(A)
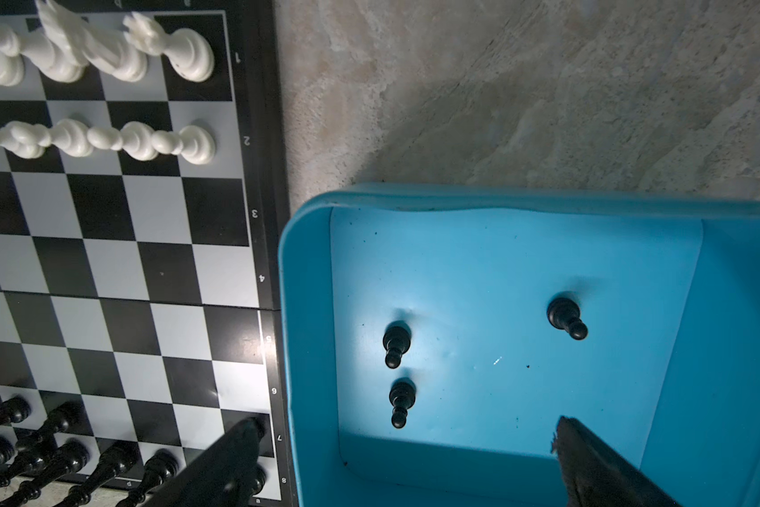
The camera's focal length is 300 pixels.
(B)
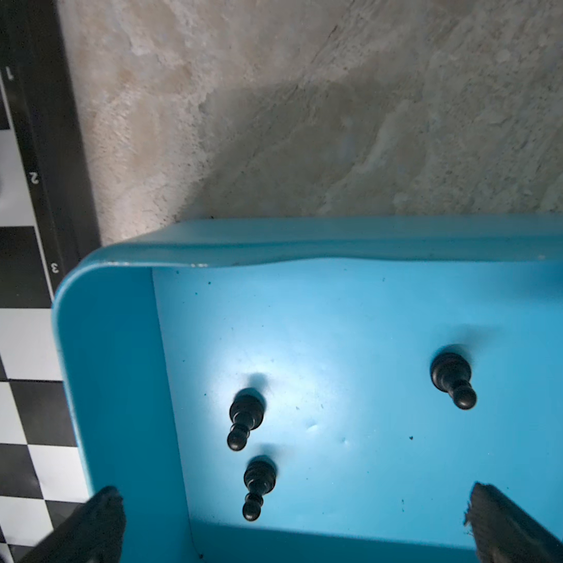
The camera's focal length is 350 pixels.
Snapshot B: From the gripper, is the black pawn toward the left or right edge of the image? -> Right
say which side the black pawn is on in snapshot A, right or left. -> Right
